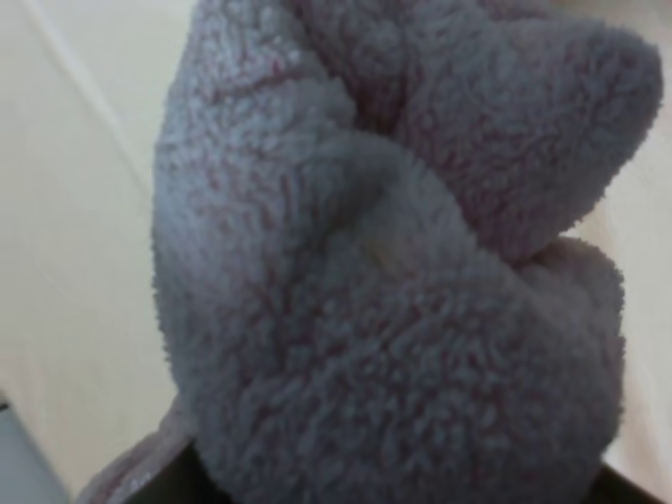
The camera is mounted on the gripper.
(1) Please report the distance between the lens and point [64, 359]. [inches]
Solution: 17.1 inches
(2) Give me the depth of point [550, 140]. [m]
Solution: 0.088 metres
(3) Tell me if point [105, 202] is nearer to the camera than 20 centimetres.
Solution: no
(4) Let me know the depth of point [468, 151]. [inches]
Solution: 3.5 inches
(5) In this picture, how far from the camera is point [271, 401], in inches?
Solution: 2.9 inches
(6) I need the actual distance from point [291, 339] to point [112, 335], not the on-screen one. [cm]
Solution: 36.0 centimetres
